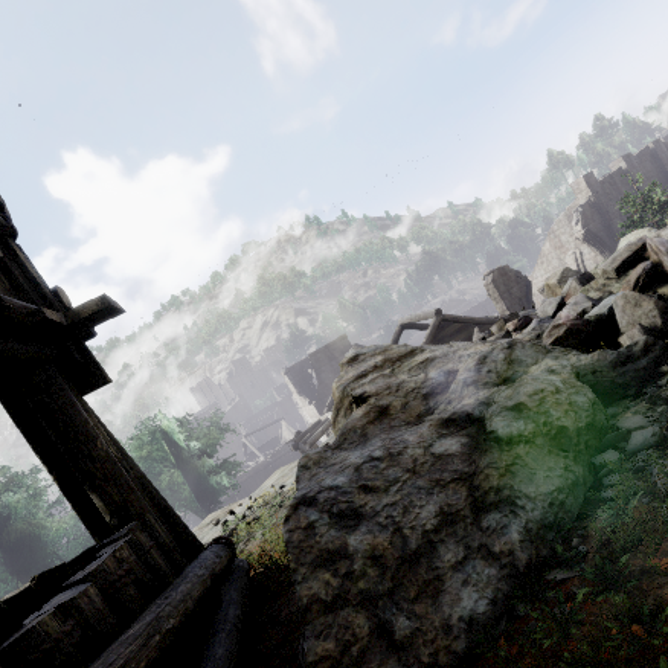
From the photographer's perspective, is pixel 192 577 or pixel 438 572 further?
pixel 192 577

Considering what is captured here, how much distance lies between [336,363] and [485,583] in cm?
4281

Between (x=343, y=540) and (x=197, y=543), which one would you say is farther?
(x=197, y=543)

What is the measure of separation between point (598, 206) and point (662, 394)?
122 feet

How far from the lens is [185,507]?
34.5m

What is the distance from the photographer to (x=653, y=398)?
11.2 ft

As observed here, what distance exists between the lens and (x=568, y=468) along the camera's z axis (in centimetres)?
286

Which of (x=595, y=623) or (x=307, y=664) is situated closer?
(x=595, y=623)

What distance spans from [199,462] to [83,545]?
9506 mm

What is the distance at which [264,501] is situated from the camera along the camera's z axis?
7968mm

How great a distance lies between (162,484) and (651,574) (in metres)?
36.0

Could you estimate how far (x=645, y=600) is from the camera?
1733 millimetres

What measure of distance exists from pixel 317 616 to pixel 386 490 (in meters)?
0.81

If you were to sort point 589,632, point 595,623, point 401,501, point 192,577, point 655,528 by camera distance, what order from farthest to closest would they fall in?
point 192,577, point 401,501, point 655,528, point 595,623, point 589,632

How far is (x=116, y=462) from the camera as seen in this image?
167 inches

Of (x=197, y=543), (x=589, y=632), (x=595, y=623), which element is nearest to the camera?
(x=589, y=632)

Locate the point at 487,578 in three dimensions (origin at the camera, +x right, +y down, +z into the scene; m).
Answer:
(0.78, 1.25, 2.38)

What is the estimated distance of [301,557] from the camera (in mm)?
2660

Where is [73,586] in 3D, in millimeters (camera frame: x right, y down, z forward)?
(-1350, 1337, 2704)

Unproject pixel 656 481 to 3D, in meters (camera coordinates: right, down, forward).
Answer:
(1.70, 0.78, 2.37)

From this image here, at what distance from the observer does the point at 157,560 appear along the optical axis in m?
3.39

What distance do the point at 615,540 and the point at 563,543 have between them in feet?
1.31

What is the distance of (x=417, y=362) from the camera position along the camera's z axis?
210 inches
